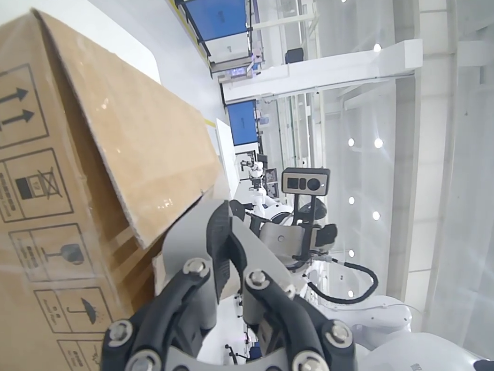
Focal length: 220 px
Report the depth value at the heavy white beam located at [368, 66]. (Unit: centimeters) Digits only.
411.0

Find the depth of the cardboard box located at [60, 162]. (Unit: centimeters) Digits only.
10.5

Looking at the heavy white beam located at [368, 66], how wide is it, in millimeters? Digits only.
614

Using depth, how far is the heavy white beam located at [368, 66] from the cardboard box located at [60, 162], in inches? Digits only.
223.3

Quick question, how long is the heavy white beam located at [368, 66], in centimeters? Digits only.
394.0

